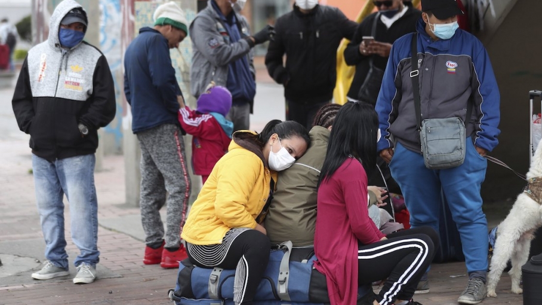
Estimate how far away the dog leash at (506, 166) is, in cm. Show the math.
Edges: (486, 155), (526, 178)
True span ≈ 32.4 cm
Span in the image = √((526 - 486)² + (178 - 155)²) = 46 px
Focal length ≈ 1600 px
Depth = focal length × true span / span in the image = 1600 × 32.4 / 46 = 1127.0 cm
